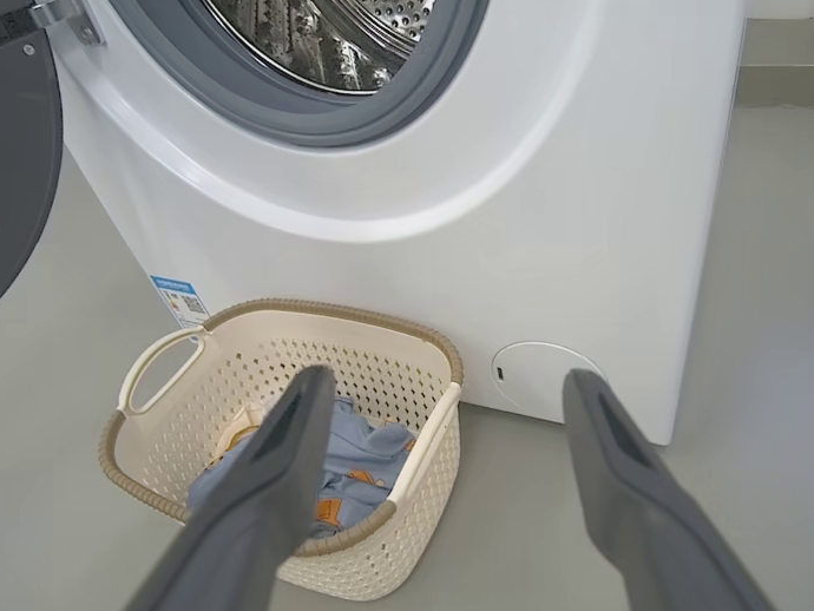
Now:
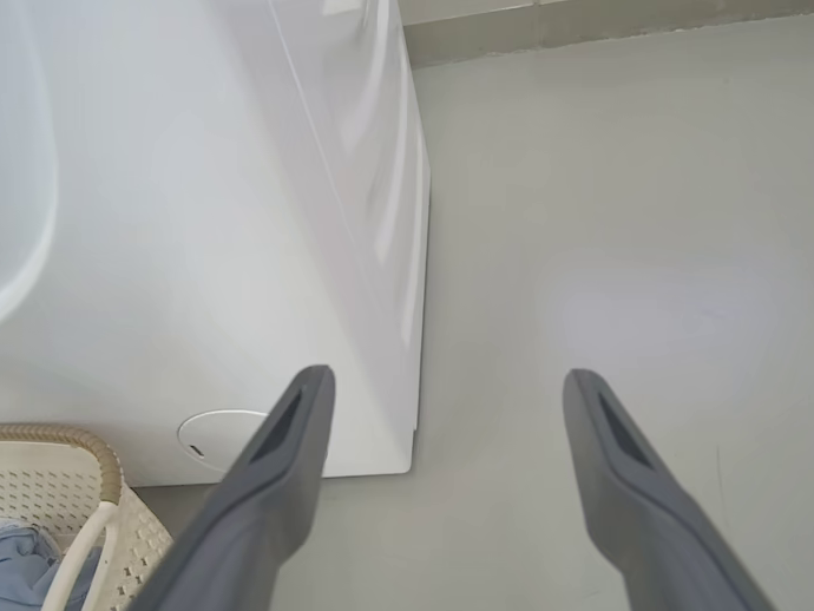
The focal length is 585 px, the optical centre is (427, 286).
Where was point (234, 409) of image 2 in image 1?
[552, 344]
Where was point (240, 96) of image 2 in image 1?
[719, 98]
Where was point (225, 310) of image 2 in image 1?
[604, 260]
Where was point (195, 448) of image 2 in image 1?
[500, 372]
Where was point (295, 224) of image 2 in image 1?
[704, 202]
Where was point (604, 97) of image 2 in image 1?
out of view
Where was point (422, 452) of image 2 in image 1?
[676, 439]
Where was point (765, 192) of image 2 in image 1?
out of view
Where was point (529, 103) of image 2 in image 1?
out of view
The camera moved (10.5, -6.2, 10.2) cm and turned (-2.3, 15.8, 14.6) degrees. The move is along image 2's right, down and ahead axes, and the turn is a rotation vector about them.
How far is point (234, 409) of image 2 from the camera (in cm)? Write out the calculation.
In image 1: (552, 344)
Lens distortion: small
With the camera's turn undone = (552, 344) rotated by (2.3, -15.8, -14.6) degrees = (398, 307)
Shift in x = 398 - 234 = 164 px
Pixels from centre = 398 - 427 = -29 px
Depth = (focal length * move right - pixels from centre * move ahead) / shift = (585 * 10.5 - (-29) * 10.2) / 164 = (6142.5 - (-295.8)) / 164 = 6438.3 / 164 = 39.3 cm
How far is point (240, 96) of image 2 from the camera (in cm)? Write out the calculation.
In image 1: (719, 98)
Lens distortion: small
With the camera's turn undone = (719, 98) rotated by (2.3, -15.8, -14.6) degrees = (488, 44)
Shift in x = 488 - 240 = 248 px
Pixels from centre = 488 - 427 = 61 px
Depth = (focal length * move right - pixels from centre * move ahead) / shift = (585 * 10.5 - 61 * 10.2) / 248 = (6142.5 - 622.2) / 248 = 5520.3 / 248 = 22.3 cm
